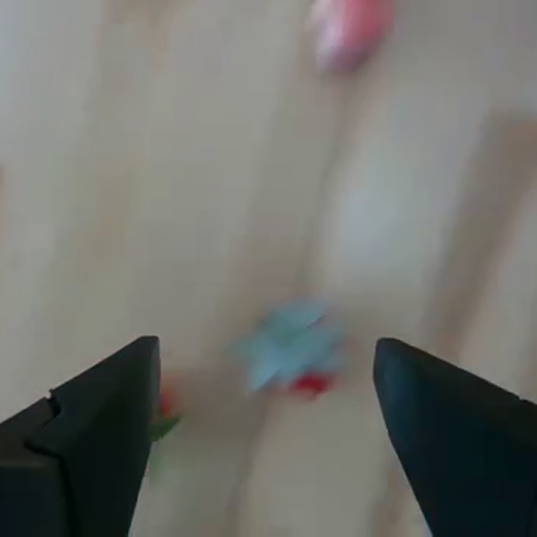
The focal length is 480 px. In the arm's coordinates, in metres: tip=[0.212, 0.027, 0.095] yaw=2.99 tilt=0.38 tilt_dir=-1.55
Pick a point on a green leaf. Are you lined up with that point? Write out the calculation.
Green leaf: pixel (288, 354)
Spot straight below the gripper: (265, 323)
Offset right in the picture ≈ 0.010 m
Offset up in the picture ≈ -0.013 m
Picture right, in the arm's axes = (cos(yaw), sin(yaw)) = (cos(2.99), sin(2.99)) = (-0.989, 0.151)
Picture up, in the arm's axes = (-sin(yaw), cos(yaw)) = (-0.151, -0.989)
Move = offset right · picture right + offset up · picture up = 0.010 · (-0.989, 0.151) + (-0.013) · (-0.151, -0.989) = (-0.008, 0.014) m
Target = tip + move = (0.212, 0.027) + (-0.008, 0.014) = (0.204, 0.041) m
Length of the move = √((-0.008)² + 0.014²) = 0.016 m
Lined up (within 0.02 m)? 0.016 < 0.02, so yes
